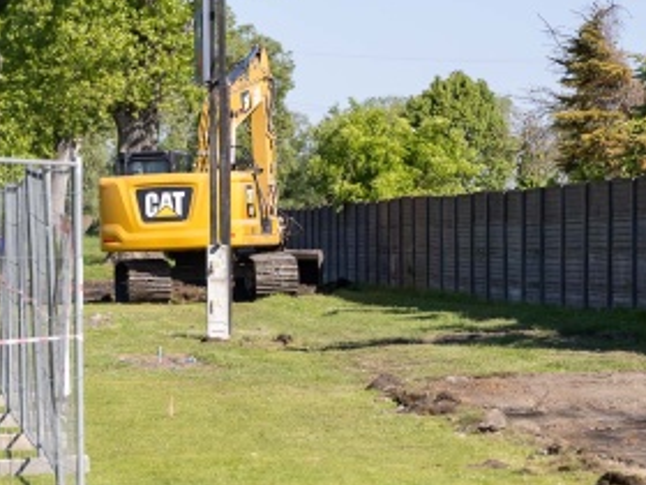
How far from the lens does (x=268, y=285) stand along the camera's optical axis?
44.3 m

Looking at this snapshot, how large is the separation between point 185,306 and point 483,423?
2439 cm

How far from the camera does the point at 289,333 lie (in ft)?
105

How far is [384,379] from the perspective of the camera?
2214 cm

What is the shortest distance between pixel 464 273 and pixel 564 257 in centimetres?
751

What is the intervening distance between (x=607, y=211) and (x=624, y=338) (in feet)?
23.2

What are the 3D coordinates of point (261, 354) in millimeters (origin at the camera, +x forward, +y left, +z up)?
(27160, 771, -1411)

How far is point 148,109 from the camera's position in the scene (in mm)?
54948

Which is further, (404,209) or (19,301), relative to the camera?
(404,209)

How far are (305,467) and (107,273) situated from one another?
4984 cm

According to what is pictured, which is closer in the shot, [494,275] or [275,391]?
[275,391]

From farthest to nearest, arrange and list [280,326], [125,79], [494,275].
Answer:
[125,79] > [494,275] > [280,326]

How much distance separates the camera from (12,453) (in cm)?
1635

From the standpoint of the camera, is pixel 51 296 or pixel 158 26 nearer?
pixel 51 296

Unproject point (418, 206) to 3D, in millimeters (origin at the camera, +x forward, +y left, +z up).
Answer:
(50494, -2242, 837)

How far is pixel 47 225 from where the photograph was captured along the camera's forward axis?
1291 cm

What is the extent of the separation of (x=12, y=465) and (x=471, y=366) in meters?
10.1

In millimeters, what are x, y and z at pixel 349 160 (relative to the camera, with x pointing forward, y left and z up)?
(79212, -974, 3009)

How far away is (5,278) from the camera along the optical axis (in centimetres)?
1618

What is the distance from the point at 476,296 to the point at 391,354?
17503 mm

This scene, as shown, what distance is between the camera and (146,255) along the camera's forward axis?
4447cm

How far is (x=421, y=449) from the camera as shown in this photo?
1630 centimetres

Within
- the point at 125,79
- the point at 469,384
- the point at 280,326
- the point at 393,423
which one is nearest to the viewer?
the point at 393,423
